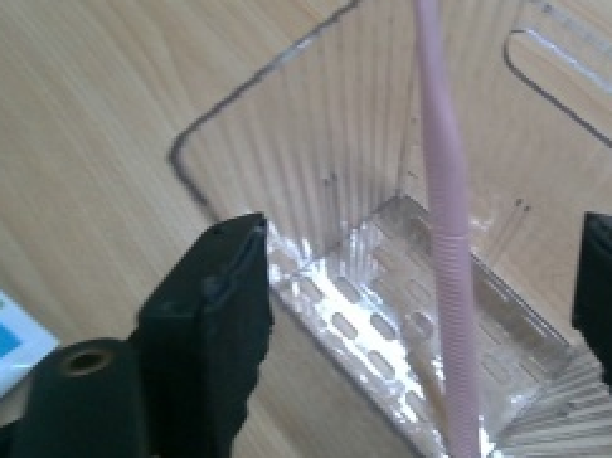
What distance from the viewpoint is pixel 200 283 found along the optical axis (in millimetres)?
76

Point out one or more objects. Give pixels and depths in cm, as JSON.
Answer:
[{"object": "pink toothbrush", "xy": [444, 207], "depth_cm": 14.8}]

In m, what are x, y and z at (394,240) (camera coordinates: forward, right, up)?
(0.224, 0.037, -0.005)

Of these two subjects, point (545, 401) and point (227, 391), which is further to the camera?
point (545, 401)

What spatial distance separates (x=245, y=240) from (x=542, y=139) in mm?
102

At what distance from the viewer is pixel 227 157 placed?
137 mm

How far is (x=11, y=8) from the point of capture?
11.79 inches

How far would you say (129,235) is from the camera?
0.775 ft

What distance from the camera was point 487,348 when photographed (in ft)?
0.66

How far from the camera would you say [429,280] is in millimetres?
215

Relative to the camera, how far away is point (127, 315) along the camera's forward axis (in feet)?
0.72

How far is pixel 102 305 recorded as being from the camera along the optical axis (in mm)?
224

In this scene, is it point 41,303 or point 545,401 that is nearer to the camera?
point 545,401

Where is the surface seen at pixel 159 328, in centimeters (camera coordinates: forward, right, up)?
(7.0, -1.7, -1.2)

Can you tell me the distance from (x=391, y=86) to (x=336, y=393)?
0.363 ft

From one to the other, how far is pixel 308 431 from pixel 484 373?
0.07 meters

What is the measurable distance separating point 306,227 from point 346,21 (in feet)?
0.26

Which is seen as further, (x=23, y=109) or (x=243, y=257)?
(x=23, y=109)
